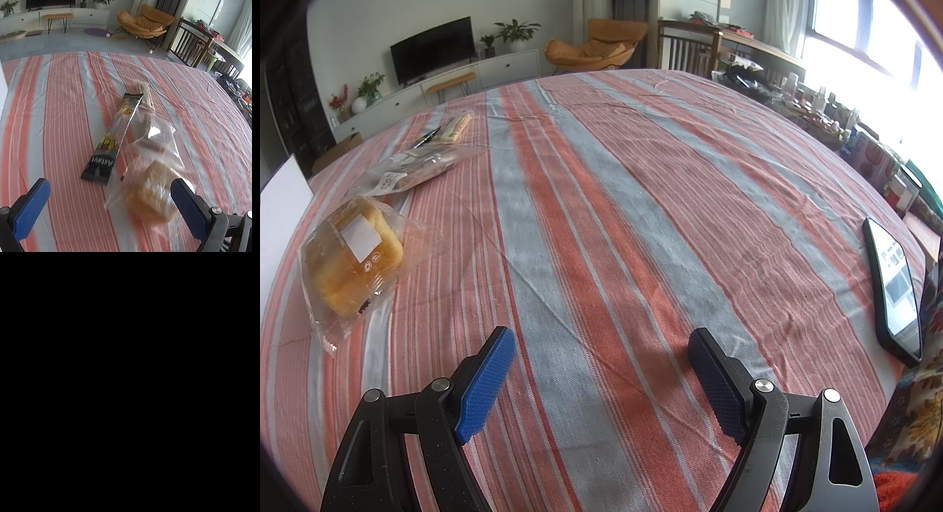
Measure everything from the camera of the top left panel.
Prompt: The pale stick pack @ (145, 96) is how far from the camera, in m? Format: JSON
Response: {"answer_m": 0.337}

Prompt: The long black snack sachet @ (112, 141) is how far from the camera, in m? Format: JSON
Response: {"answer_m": 0.231}

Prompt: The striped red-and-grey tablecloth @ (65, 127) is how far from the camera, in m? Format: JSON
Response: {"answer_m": 0.241}

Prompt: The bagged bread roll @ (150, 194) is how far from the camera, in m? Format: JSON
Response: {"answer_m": 0.164}

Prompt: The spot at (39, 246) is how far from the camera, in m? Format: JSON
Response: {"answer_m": 0.115}

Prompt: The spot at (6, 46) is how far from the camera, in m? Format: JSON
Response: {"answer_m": 1.326}

